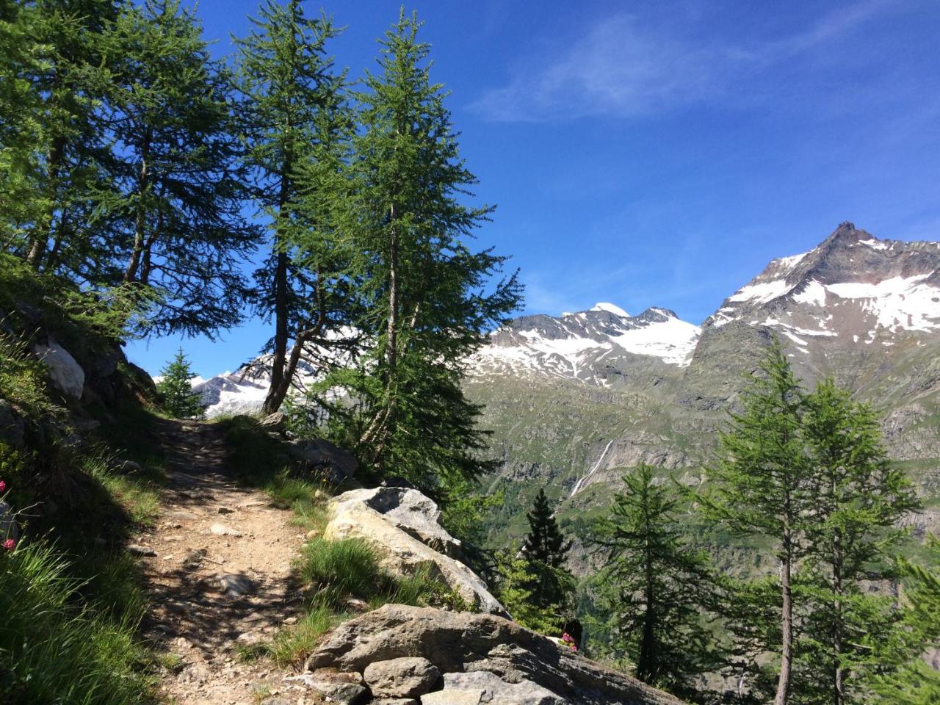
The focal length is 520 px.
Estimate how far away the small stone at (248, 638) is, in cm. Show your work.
Edge pixels: (235, 640), (263, 636)
Physical span ≈ 28.0 cm
Apparent span = √((263 - 235)² + (640 - 636)²) = 28 px
Distance from the camera = focal length · physical span / apparent span = 520 · 28.0 / 28 = 520.0 cm
